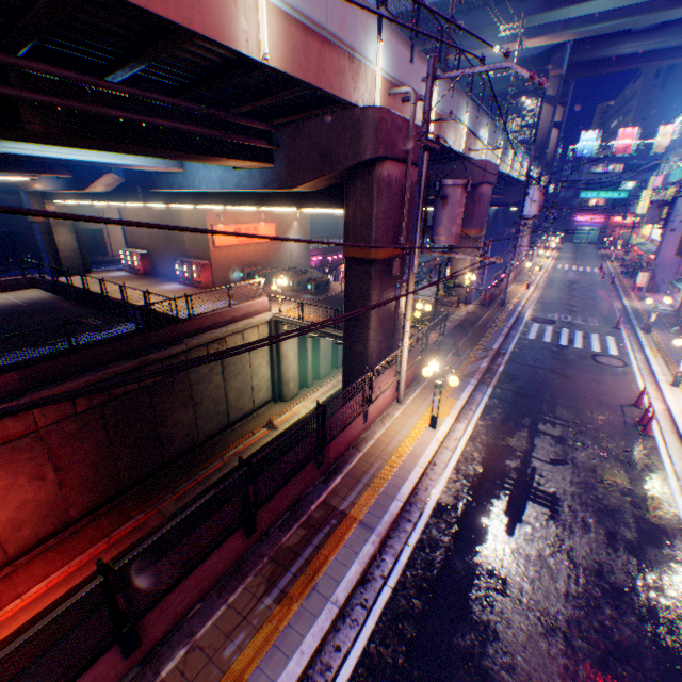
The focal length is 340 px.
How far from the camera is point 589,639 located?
579cm

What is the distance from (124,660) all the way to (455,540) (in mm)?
6196

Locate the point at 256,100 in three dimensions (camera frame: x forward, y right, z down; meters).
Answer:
(9.80, -2.44, -6.91)

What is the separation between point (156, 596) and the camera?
17.1ft

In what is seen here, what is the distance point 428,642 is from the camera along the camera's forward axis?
572 centimetres

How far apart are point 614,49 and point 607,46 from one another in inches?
33.8

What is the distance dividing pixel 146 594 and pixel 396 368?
28.7ft

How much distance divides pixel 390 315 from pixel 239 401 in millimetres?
11428

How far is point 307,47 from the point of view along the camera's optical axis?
8172 mm

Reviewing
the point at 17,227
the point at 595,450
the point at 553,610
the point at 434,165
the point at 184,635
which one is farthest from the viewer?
the point at 17,227

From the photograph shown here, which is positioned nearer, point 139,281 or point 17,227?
point 139,281

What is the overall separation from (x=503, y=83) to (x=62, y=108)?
6577 cm

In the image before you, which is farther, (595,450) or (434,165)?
(434,165)

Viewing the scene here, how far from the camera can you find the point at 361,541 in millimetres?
7168

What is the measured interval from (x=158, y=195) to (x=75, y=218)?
20.6 metres

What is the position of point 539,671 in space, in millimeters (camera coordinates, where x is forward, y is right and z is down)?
(5383, 3137, 5223)

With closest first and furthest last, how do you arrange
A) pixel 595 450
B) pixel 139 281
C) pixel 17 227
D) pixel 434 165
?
pixel 595 450 < pixel 434 165 < pixel 139 281 < pixel 17 227

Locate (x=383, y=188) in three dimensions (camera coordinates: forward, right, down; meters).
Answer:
(11.29, 1.39, -5.06)

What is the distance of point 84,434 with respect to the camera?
13734 millimetres

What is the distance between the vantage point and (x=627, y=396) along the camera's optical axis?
13305mm

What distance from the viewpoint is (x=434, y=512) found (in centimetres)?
815

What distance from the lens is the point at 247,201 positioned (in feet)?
51.3

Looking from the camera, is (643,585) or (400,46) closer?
(643,585)
